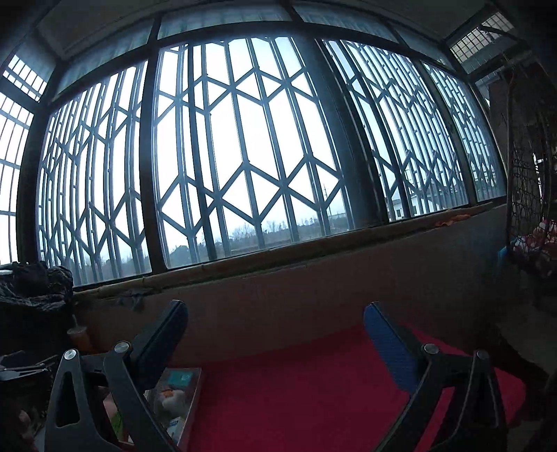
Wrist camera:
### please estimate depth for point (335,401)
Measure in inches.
13.2

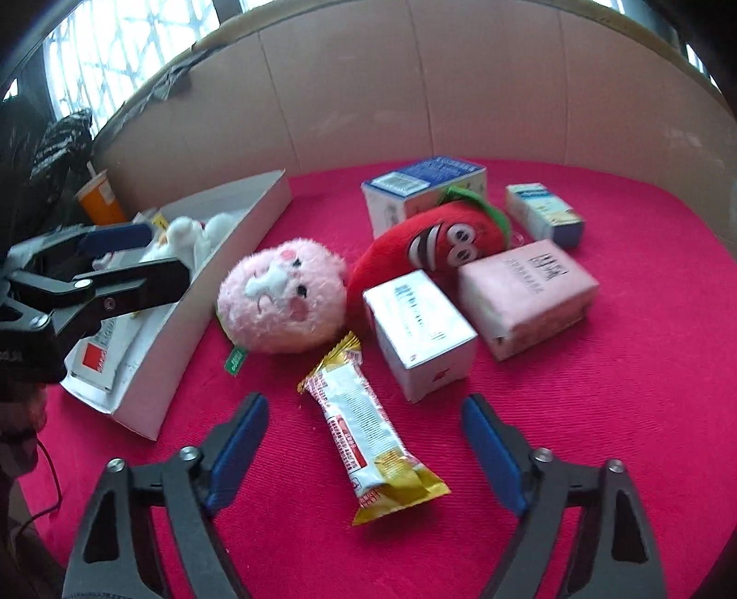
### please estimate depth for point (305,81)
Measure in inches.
10.8

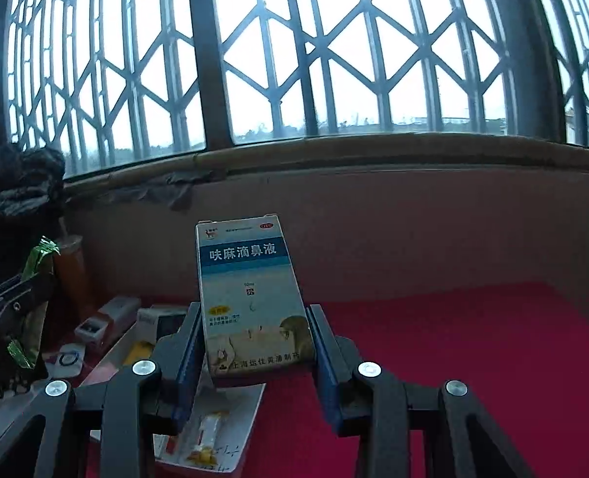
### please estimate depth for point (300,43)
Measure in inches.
23.2

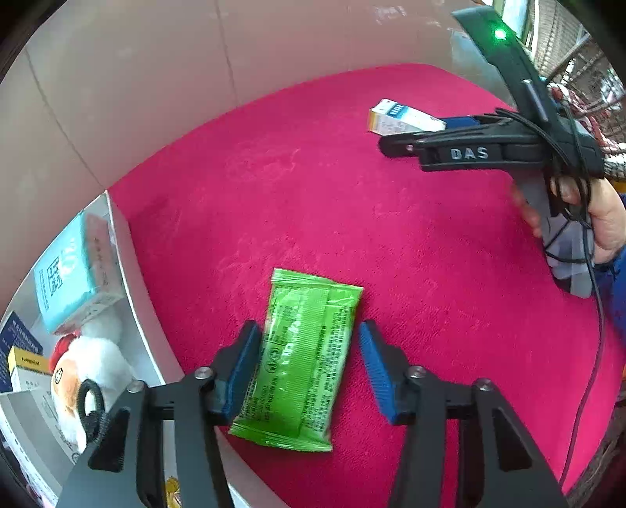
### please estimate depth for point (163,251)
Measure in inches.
6.5

